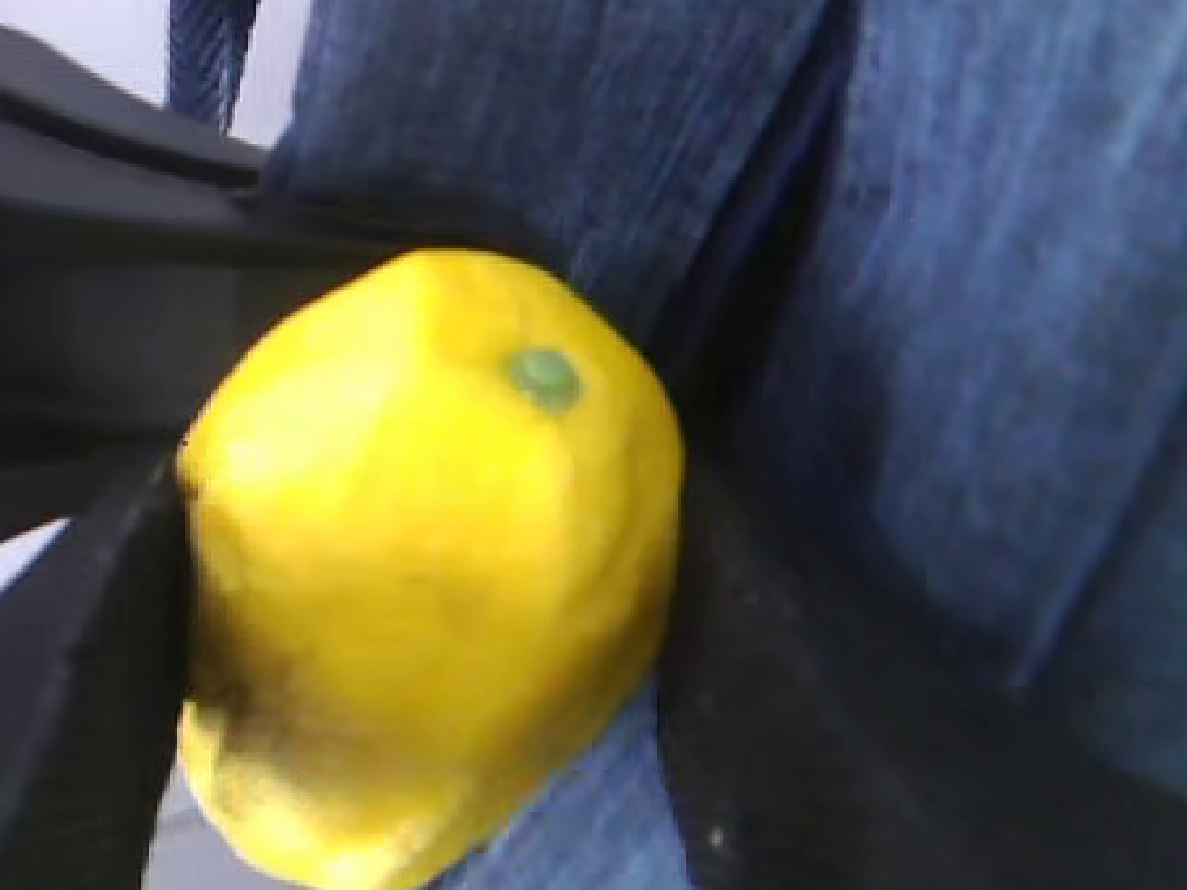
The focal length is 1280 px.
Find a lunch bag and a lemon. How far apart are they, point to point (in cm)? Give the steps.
Lunch bag: at (948, 129), depth ≈ 10.2 cm
Lemon: at (426, 598), depth ≈ 10.1 cm
Difference in the image plane ≈ 5.5 cm
Depth difference = 10.2 - 10.1 = 0.1 cm
Total distance = sqrt(difference in the image plane^2 + depth difference^2) = sqrt(5.5^2 + 0.1^2) = 5.5 cm
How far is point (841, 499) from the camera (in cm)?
11.7
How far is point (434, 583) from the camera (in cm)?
10.1
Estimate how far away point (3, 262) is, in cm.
13.2
